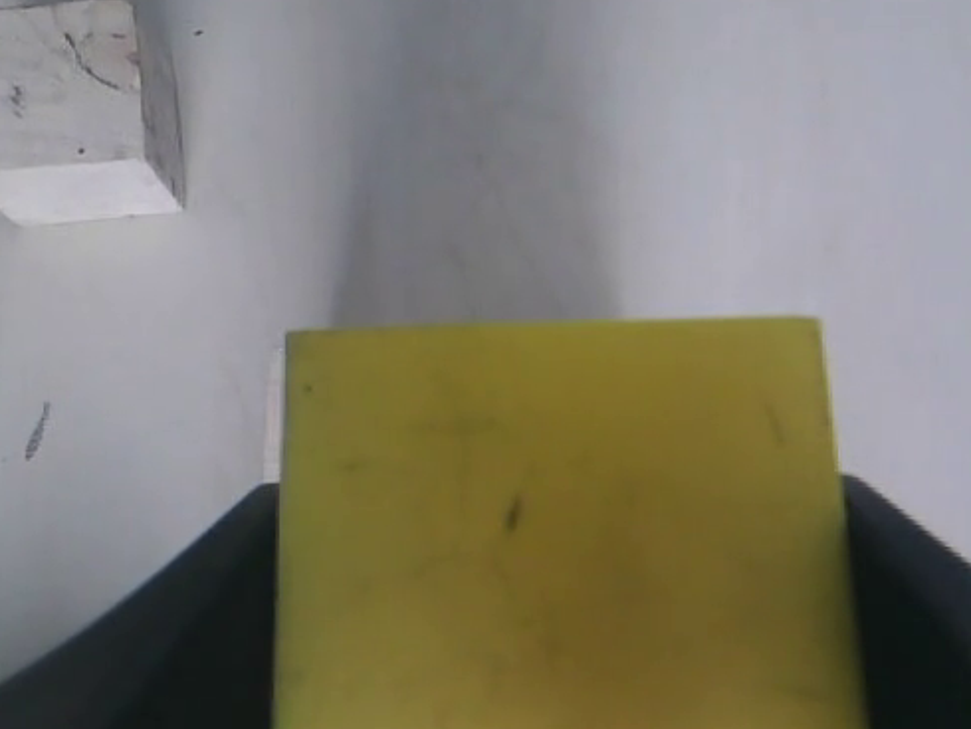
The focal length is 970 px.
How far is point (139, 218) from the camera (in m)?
0.257
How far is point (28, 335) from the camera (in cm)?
24.6
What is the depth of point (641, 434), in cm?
9.8
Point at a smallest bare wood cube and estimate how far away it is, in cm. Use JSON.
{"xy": [62, 92], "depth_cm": 22.2}
